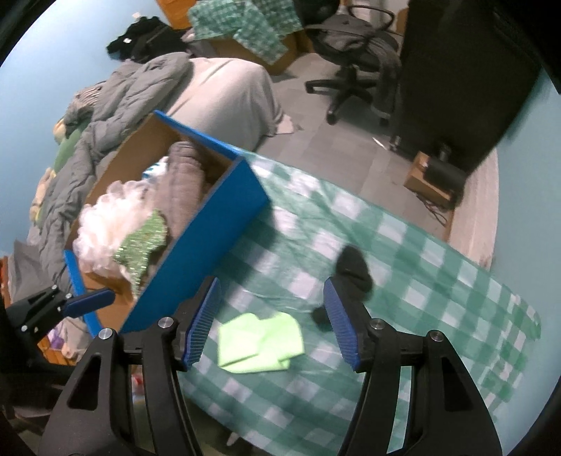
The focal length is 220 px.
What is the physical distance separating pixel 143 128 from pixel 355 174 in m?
0.983

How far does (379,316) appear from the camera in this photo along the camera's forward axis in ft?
0.736

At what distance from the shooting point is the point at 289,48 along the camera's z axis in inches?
51.79

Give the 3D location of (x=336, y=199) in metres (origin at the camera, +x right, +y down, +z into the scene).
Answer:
(0.088, -0.037, 0.280)

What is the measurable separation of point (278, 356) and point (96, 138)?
1.118 metres

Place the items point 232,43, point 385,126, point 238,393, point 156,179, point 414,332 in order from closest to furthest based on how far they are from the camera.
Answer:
point 414,332 → point 238,393 → point 156,179 → point 385,126 → point 232,43

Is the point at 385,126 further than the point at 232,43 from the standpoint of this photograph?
No

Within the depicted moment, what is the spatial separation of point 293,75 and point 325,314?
5.635 feet

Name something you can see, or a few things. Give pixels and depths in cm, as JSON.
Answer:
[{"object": "blue cardboard box", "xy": [207, 241], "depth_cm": 24.0}, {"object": "lime cloth", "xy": [259, 342], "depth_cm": 24.5}, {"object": "black sock", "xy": [352, 270], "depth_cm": 21.4}, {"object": "desk", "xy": [414, 245], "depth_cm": 23.6}]

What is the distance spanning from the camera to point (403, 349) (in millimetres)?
62

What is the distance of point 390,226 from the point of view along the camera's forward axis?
0.822 ft

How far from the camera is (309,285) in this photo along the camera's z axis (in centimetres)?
25.8

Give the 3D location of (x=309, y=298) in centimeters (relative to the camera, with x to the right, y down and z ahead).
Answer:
(4.7, 8.7, 25.4)

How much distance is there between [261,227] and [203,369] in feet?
0.740

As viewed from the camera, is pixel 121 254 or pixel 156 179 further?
pixel 156 179

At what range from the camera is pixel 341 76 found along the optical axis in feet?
4.035

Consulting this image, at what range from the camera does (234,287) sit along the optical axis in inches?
11.05

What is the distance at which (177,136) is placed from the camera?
0.344 meters
